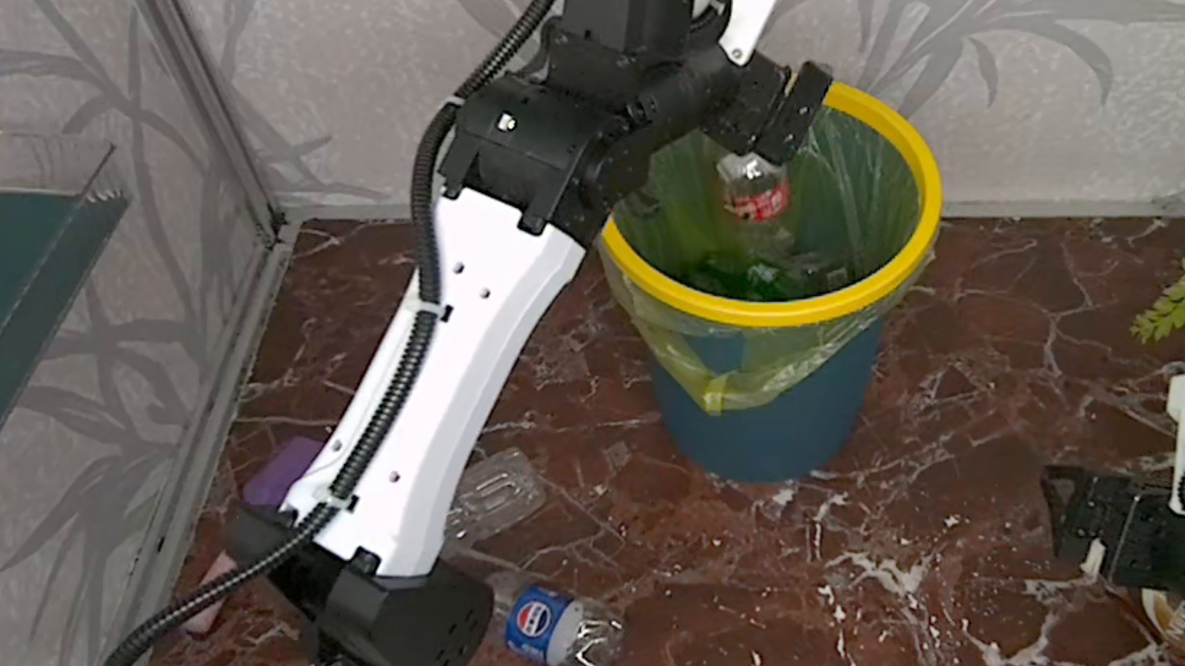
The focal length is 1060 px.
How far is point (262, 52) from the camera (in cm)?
110.9
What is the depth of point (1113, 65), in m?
1.142
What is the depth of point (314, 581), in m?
0.539
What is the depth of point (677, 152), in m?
0.932
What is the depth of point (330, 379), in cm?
109.3
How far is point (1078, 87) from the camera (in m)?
1.162
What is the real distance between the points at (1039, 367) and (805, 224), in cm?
31.0
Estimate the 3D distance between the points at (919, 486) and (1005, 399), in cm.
14.3
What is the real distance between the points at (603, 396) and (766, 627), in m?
0.297
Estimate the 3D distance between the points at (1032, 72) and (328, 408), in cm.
81.7
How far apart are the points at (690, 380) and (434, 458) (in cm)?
37.5
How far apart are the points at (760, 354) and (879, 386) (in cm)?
30.1
